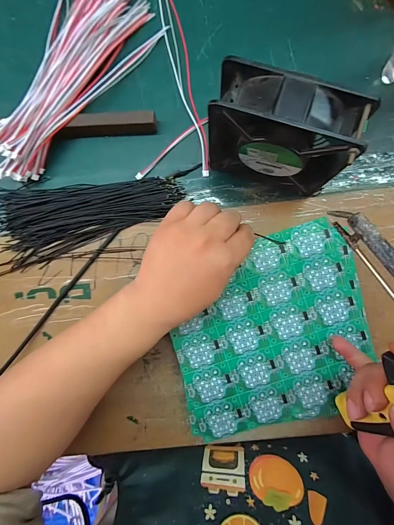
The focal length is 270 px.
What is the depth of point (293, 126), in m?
0.229
